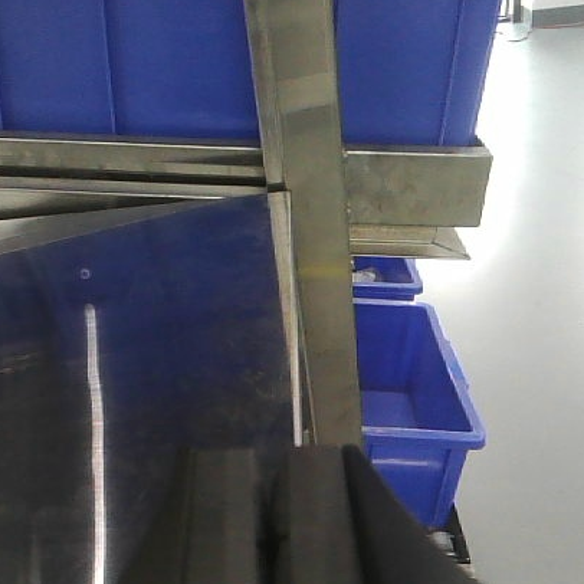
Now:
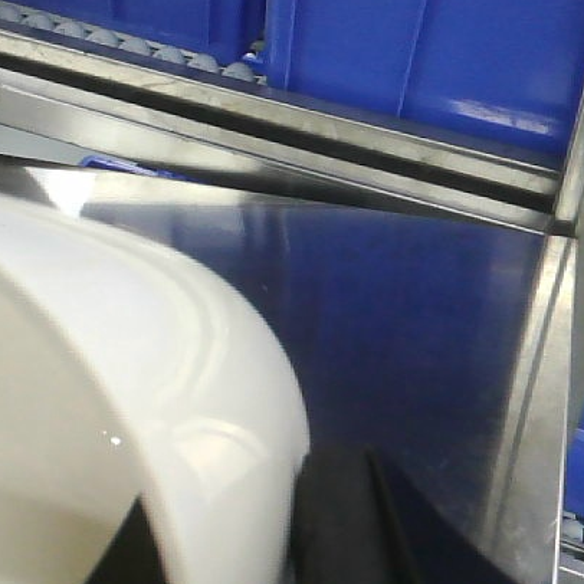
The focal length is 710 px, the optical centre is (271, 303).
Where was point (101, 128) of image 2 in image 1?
out of view
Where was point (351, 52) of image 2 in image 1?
[55, 83]
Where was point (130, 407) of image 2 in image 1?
out of view
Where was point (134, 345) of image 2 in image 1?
out of view
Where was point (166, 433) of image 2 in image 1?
out of view
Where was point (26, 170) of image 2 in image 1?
out of view
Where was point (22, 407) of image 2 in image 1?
out of view
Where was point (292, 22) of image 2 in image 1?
out of view
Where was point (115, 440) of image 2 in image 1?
out of view
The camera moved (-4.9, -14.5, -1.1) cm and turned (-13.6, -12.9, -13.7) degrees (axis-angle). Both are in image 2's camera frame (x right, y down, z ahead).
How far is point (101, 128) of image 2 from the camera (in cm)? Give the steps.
Match in image 1: out of view, so can't triangulate
Estimated depth: about 60.4 cm
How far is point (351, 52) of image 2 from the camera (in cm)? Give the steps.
Match in image 1: (55, 83)
Lens distortion: small
Corrected for the turn = (55, 83) rotated by (13.6, 12.9, 13.7) degrees = (289, -139)
Shift in y = -139 - 52 = -191 px
Pixels from centre = -139 - 303 = -442 px
Depth = (focal length * move down - pixels from centre * move ahead) / shift = (710 * (-14.5) - (-442) * (-1.1)) / (-191) = (-10295 - 486.2) / (-191) = -10781.2 / (-191) = 56.4 cm
